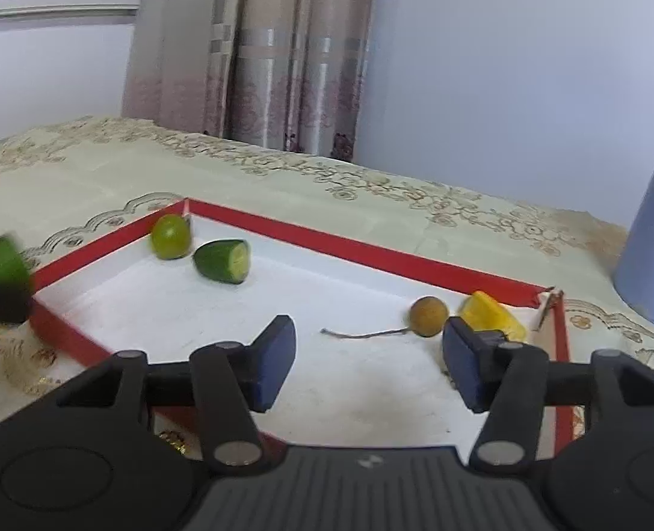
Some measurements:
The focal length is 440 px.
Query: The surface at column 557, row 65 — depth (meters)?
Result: 0.911
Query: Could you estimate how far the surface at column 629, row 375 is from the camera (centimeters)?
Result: 7.3
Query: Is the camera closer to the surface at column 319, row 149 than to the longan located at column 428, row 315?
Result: no
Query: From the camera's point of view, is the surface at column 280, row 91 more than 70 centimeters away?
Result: yes
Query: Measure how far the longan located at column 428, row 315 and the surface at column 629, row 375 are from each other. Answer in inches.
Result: 8.4
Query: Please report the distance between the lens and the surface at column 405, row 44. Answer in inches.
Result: 45.7
